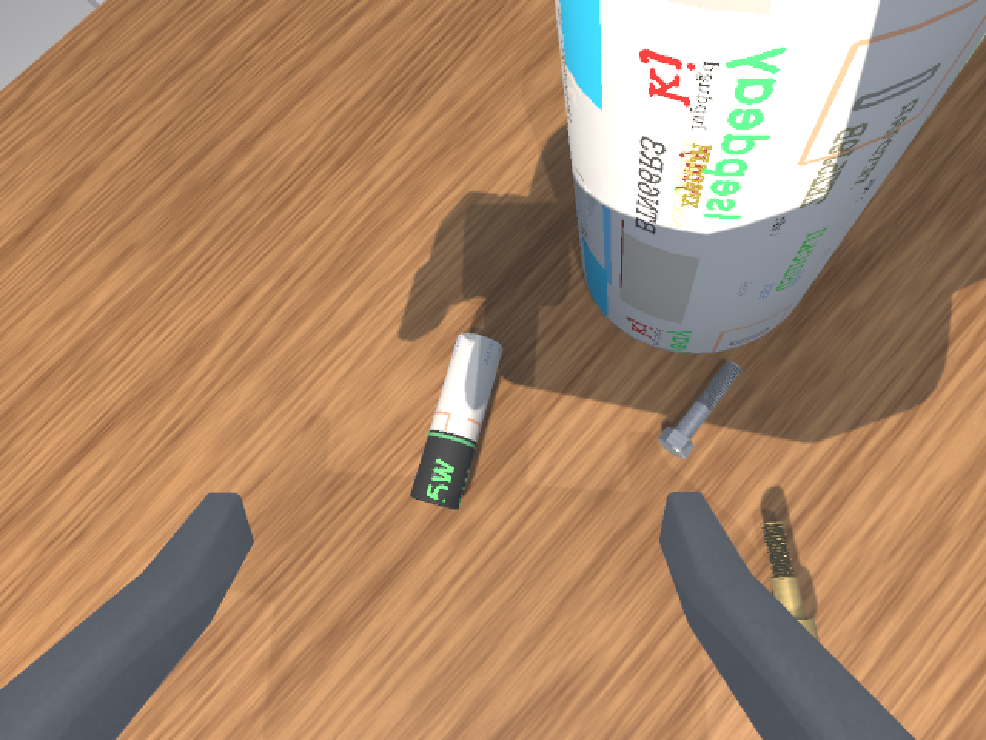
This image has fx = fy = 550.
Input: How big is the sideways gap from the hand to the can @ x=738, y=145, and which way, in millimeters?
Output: right 44
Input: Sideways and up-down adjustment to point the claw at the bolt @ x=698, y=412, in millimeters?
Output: right 64 / up 1
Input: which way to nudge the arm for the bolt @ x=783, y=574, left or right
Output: right
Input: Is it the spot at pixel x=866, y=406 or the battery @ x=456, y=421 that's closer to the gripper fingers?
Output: battery @ x=456, y=421
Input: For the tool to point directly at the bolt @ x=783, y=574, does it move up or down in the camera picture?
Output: down
